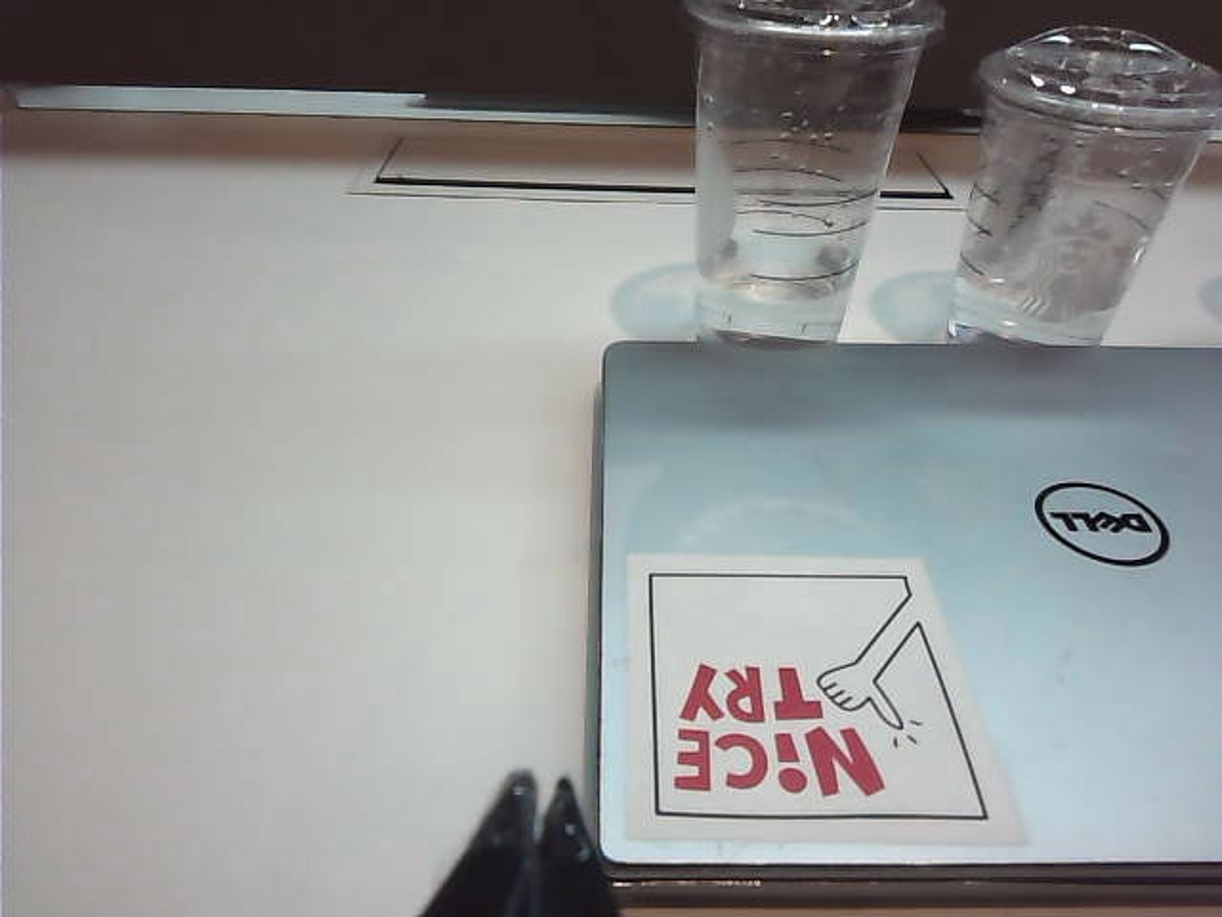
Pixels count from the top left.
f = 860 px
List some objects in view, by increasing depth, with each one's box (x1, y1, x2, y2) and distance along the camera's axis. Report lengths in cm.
silver Dell laptop: [596, 342, 1222, 904]; 24.6 cm
clear plastic cup: [687, 0, 943, 342]; 31.0 cm
clear plastic cup: [949, 27, 1222, 344]; 31.6 cm

